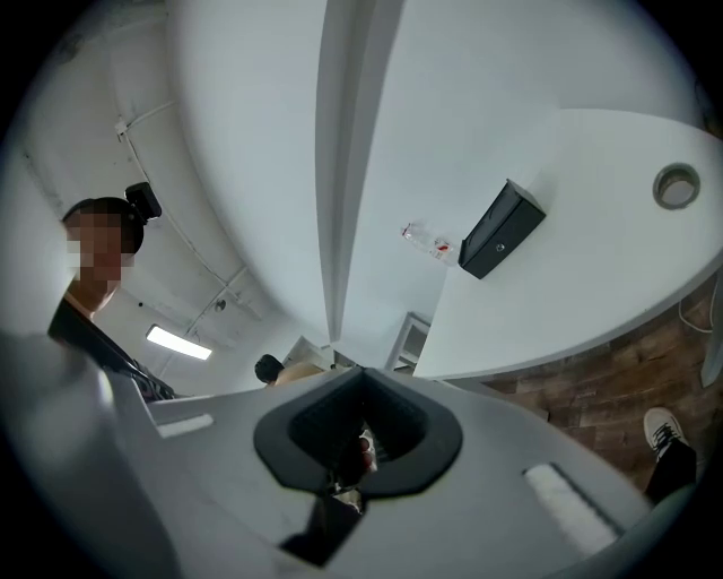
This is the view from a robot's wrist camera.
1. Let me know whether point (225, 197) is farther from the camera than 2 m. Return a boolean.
False
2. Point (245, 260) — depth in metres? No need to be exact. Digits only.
2.2
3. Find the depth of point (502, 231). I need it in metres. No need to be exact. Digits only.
0.3
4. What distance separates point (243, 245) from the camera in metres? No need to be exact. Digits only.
1.8
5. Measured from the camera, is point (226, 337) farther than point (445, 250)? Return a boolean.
True
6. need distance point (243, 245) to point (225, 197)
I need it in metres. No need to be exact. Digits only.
0.7
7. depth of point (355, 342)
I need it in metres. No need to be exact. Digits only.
2.6
